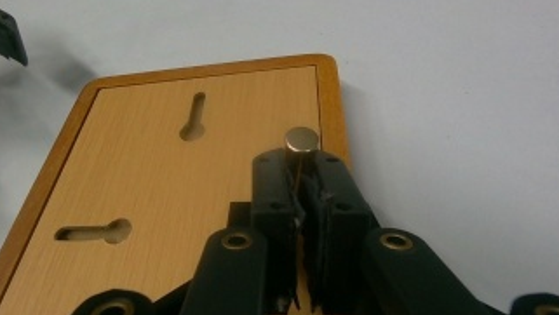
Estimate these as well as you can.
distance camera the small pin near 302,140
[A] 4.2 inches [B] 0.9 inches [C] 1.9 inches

A

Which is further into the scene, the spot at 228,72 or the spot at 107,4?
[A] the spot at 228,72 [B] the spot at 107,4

B

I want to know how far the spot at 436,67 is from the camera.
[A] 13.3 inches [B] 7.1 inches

B

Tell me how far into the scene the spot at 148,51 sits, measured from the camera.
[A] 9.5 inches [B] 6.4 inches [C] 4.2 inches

A

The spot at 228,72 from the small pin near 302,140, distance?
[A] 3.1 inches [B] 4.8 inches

A

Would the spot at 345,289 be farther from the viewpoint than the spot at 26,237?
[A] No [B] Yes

A

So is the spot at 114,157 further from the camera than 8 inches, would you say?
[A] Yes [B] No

B

